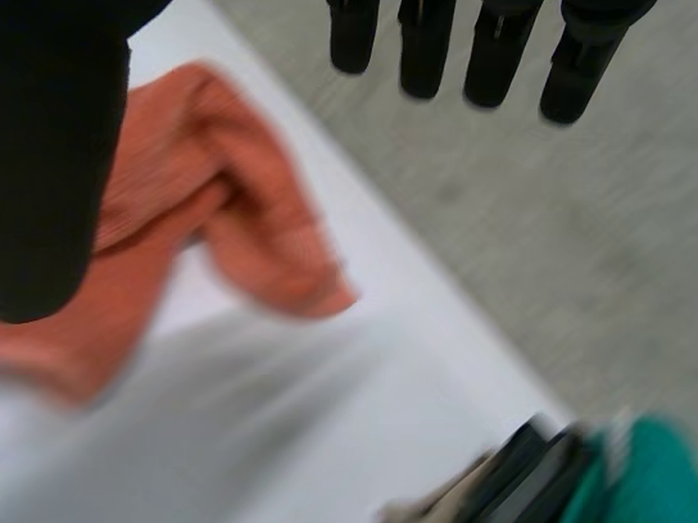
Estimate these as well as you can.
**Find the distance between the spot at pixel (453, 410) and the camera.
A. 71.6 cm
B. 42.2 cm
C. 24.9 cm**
B

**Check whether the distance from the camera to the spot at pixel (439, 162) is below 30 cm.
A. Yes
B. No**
B

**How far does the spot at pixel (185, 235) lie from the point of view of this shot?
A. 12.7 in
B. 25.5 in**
A

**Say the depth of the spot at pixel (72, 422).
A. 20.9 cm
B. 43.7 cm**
A

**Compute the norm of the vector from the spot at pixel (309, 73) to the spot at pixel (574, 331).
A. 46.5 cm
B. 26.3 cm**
A

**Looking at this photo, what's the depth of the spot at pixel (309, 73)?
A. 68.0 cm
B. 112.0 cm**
A

